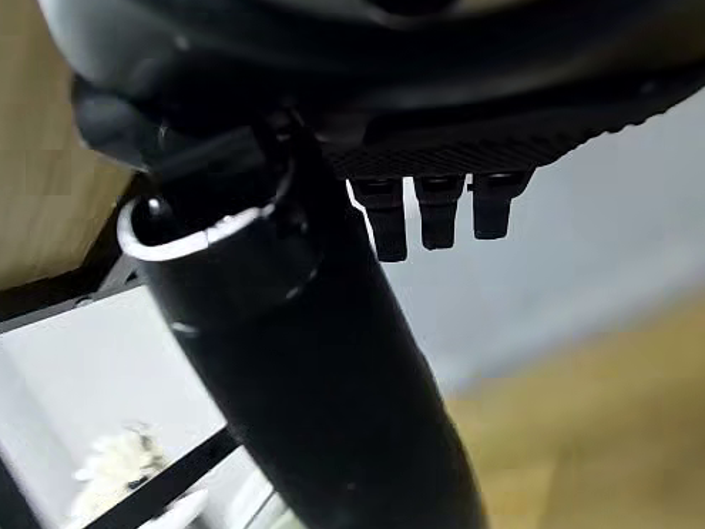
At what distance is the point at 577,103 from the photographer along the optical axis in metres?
0.06

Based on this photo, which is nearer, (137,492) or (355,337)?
(355,337)

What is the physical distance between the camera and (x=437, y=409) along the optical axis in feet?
0.27

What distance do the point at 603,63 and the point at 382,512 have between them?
8.3 cm

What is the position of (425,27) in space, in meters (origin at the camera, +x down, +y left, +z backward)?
(-0.028, -0.009, -0.052)

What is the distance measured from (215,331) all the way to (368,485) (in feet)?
0.13

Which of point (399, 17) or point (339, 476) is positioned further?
point (339, 476)

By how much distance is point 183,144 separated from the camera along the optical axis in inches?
2.38

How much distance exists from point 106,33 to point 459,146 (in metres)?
0.05

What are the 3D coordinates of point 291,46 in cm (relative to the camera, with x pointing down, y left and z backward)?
(-2.6, 0.7, -5.3)

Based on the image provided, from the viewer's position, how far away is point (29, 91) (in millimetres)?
300

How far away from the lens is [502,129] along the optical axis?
0.215 feet

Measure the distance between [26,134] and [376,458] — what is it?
363 mm

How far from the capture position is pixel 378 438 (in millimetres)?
74

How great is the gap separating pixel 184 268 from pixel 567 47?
5.6 cm

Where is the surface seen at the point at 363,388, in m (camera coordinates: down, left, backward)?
(0.020, -0.002, -0.070)

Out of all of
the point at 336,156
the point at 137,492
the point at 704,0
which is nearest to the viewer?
the point at 704,0

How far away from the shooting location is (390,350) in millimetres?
72

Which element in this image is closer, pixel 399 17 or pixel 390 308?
pixel 399 17

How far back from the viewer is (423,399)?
0.08m

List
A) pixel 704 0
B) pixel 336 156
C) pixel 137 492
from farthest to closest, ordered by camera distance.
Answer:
pixel 137 492 → pixel 336 156 → pixel 704 0

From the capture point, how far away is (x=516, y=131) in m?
0.07
